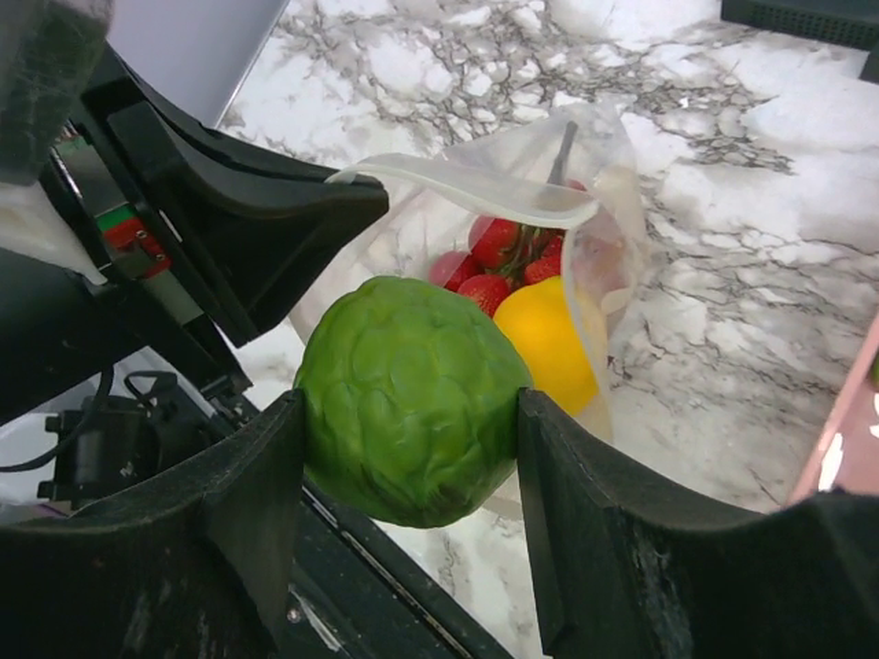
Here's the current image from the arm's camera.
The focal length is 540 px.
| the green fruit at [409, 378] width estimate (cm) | 6 |
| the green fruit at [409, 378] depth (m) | 0.13 |
